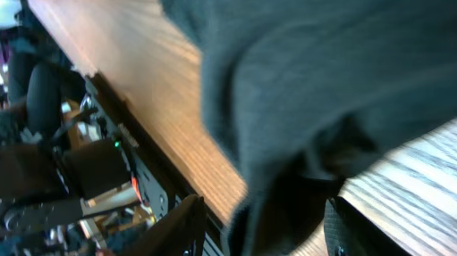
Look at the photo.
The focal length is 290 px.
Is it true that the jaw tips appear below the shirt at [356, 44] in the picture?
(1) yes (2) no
1
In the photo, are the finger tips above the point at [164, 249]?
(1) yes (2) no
1
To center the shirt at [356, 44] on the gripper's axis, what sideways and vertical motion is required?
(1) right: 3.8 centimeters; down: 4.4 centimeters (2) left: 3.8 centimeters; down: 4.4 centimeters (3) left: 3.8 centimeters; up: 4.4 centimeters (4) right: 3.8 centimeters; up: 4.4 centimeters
4
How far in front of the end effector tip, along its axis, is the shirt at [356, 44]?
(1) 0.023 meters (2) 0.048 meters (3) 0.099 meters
2
